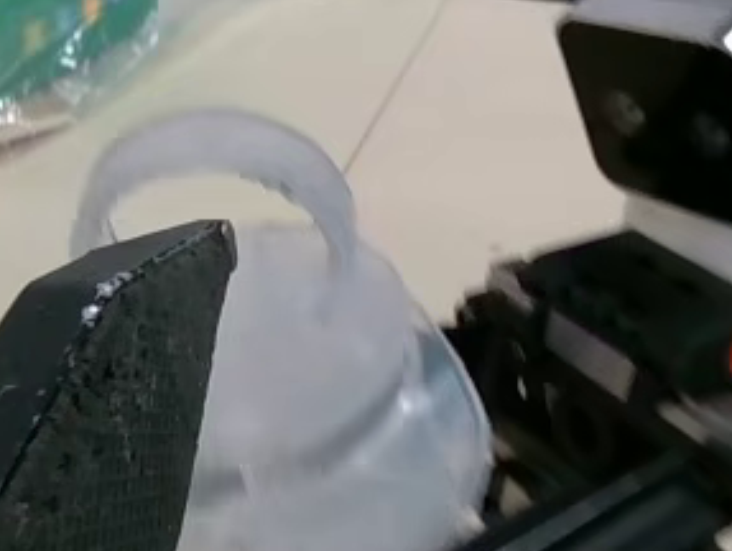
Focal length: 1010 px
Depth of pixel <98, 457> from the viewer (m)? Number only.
0.075

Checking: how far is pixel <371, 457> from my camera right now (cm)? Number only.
13.6

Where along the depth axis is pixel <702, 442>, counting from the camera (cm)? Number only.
14.8

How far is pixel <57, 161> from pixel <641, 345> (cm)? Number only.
41.5

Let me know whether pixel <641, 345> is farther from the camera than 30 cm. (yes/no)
No.

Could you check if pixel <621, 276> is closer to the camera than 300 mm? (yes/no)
Yes.

